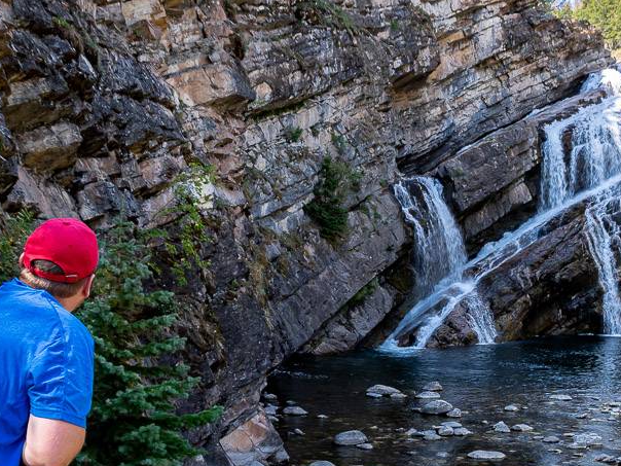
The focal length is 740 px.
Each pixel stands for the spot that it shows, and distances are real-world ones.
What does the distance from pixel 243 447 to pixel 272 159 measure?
14562 mm

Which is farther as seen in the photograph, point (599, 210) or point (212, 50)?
point (599, 210)

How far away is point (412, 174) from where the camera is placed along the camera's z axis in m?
34.8

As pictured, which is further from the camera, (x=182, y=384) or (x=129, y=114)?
(x=129, y=114)

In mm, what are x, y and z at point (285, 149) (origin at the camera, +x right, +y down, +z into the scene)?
(-829, -3009, 27552)

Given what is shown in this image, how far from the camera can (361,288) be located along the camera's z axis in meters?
28.5

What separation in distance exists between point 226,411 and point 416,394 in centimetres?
749

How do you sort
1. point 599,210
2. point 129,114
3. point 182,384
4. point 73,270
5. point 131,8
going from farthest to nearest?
1. point 599,210
2. point 131,8
3. point 129,114
4. point 182,384
5. point 73,270

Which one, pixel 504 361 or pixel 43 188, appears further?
pixel 504 361

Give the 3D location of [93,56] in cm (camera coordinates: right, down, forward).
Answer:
(-401, -331, 1491)

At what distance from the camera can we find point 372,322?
2932 centimetres

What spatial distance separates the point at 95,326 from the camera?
23.4 ft

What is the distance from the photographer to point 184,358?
11.0 m

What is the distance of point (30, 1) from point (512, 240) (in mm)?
24622

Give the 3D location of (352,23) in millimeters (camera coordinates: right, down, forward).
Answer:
(1915, -9166, 32980)

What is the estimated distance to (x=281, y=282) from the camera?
25.3 m

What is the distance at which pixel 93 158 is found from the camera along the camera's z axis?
13.8 metres

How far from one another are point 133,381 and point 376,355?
21.1 meters

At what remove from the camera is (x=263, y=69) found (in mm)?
26636

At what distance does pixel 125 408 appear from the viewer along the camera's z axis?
6.47 m

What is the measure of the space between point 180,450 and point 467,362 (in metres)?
19.2

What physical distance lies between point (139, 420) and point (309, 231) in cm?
2103

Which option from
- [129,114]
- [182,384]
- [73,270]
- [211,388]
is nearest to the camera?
[73,270]
